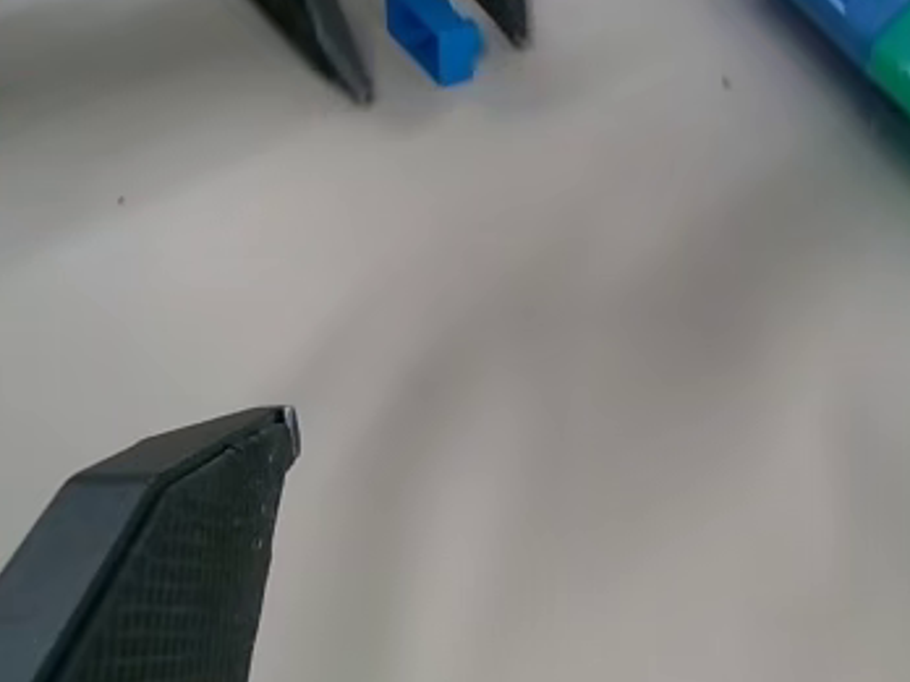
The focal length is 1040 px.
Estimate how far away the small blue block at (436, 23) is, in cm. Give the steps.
Actual span: about 1.7 cm
Edges: (407, 52), (454, 6)
Span in pixels = sqrt((454 - 407)^2 + (52 - 6)^2) = 66 px
Distance = focal length * actual span / span in pixels = 1040 * 1.7 / 66 = 26.8 cm
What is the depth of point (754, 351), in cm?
20.8
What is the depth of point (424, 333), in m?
0.205
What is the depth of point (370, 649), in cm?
15.7
